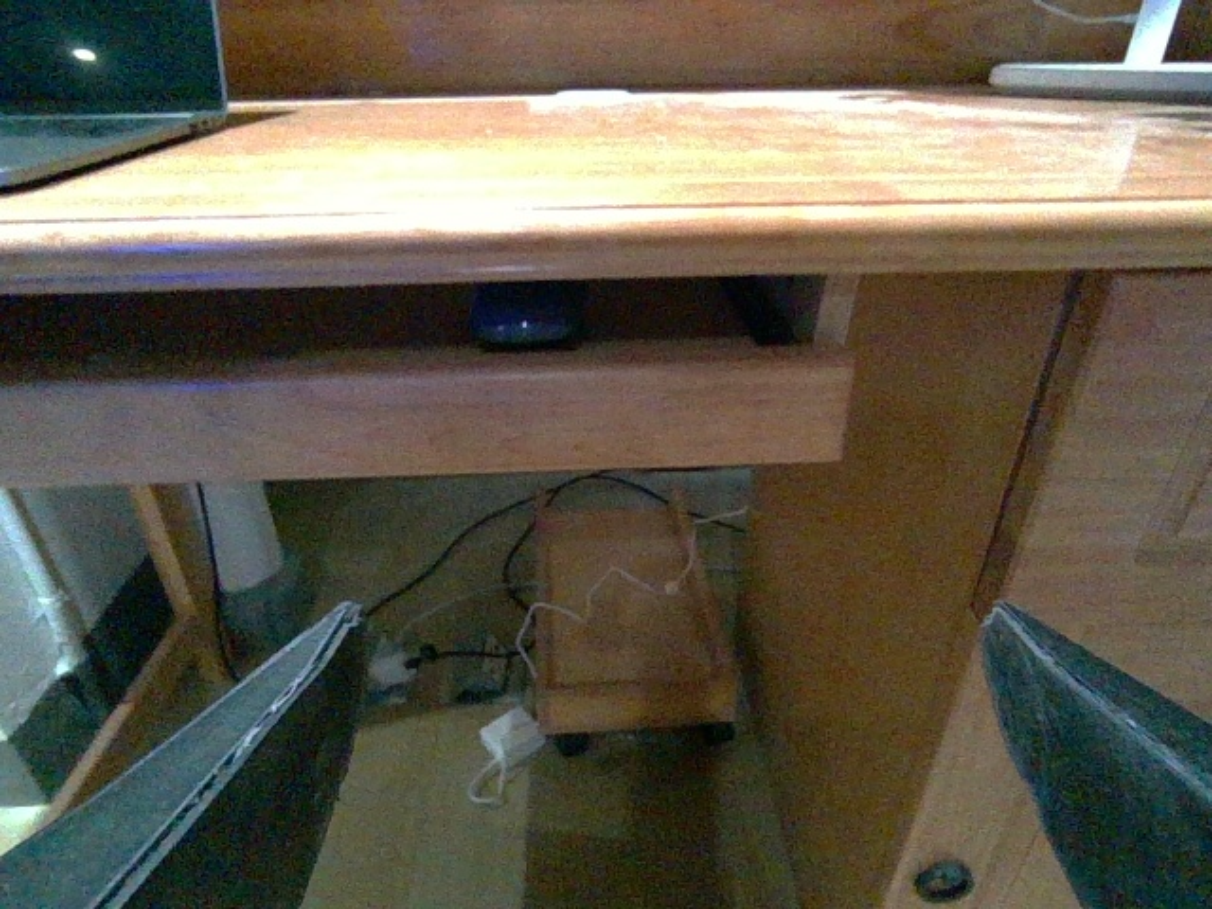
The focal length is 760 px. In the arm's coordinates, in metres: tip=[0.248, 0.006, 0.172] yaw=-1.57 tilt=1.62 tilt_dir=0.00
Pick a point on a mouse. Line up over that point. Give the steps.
Mouse: pixel (525, 319)
Going straight down, the gripper lands at: (665, 633)
Offset right in the image ≈ -0.043 m
Offset up in the image ≈ 0.228 m
Image right, in the arm's axes = (cos(yaw), sin(yaw)) = (cos(-1.57), sin(-1.57)) = (0.001, -1.000)
Image up, in the arm's axes = (-sin(yaw), cos(yaw)) = (1.000, 0.001)
Move = offset right × image right + offset up × image up = -0.043 × (0.001, -1.000) + 0.228 × (1.000, 0.001) = (0.228, 0.043) m
Target = tip + move = (0.248, 0.006) + (0.228, 0.043) = (0.476, 0.049) m
Length of the move = √(0.228² + 0.043²) = 0.232 m
Lined up before the move (within 0.02 m)? 0.232 ≥ 0.02, so no
